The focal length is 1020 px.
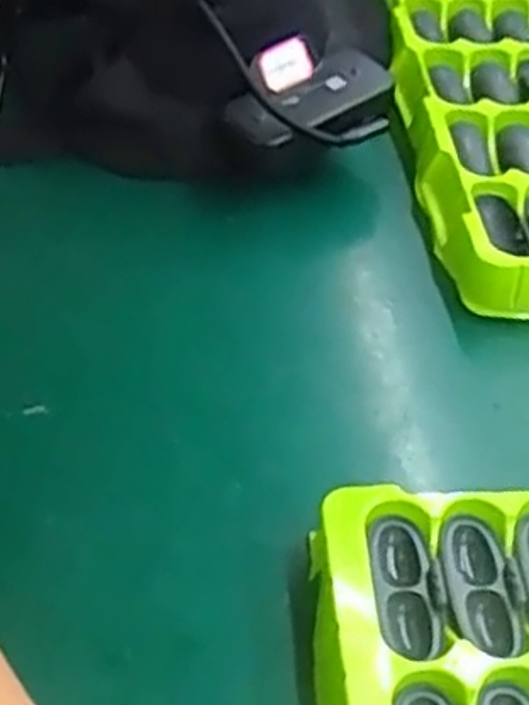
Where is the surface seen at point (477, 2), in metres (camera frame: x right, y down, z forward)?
(0.150, -0.247, 0.750)

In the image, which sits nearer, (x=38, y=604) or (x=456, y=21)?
(x=38, y=604)

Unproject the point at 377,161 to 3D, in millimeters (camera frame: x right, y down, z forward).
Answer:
(66, -112, 615)

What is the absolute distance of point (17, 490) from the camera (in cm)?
44.2

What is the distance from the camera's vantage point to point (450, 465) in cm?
47.9

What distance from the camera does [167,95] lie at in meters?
0.612

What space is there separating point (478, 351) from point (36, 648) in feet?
0.893

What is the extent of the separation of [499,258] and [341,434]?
12.3cm

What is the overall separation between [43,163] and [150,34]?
10.4cm

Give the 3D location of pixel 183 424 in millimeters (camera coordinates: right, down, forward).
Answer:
(-39, 35, 489)

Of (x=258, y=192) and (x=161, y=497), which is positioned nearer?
(x=161, y=497)

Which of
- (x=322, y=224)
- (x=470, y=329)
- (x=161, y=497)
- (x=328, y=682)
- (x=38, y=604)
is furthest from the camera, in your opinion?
(x=322, y=224)

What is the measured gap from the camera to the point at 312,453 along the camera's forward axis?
1.565ft

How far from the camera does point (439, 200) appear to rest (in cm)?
58.3

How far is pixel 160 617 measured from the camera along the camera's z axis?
1.326 feet

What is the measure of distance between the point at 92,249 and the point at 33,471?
0.177 m

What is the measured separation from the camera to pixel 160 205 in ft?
2.005

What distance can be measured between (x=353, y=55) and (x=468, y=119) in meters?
0.080

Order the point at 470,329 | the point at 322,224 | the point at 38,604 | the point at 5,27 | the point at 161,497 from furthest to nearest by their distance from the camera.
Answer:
the point at 5,27, the point at 322,224, the point at 470,329, the point at 161,497, the point at 38,604

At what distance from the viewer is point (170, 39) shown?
60.2 cm

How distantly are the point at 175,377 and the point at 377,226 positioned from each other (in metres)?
0.166

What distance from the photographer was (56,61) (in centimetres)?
68.5

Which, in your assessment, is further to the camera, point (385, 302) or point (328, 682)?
point (385, 302)
